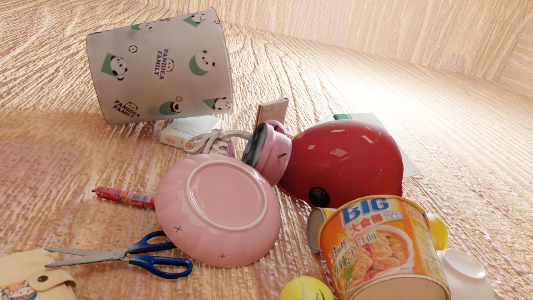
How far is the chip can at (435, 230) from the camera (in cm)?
59.7
